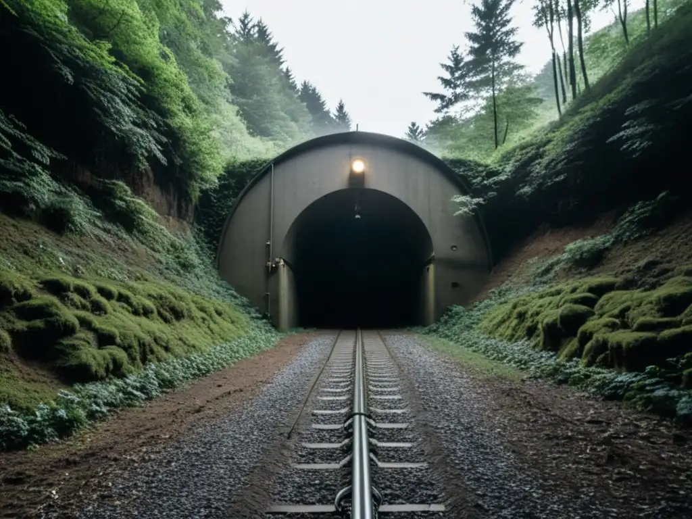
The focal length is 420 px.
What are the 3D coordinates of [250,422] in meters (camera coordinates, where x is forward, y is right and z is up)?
(4.87, -1.10, -1.88)

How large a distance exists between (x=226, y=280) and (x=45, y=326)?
11.2 meters

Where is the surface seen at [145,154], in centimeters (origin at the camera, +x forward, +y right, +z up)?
(1141, -542, 284)

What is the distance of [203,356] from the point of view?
8625mm

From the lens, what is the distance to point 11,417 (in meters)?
4.11

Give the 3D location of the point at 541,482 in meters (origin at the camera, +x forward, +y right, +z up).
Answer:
(3.21, 1.49, -1.70)

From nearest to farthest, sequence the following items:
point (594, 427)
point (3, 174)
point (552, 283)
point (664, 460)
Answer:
1. point (664, 460)
2. point (594, 427)
3. point (3, 174)
4. point (552, 283)

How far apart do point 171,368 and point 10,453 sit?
10.9 ft

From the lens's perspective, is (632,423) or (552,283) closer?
(632,423)

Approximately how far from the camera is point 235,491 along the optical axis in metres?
3.12

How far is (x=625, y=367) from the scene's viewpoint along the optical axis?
577cm

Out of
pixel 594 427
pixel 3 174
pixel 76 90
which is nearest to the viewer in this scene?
pixel 594 427

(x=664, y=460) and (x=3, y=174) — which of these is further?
(x=3, y=174)

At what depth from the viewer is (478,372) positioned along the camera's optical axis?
25.6ft

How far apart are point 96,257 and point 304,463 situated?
7.26m

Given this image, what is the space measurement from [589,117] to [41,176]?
14.2 meters

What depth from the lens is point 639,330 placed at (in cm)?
613

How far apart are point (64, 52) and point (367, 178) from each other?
1106cm

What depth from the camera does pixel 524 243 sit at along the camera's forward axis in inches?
644

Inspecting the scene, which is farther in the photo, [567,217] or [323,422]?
[567,217]

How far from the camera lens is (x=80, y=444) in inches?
165

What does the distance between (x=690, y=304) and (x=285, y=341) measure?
10.8m

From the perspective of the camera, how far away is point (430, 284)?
1777 centimetres
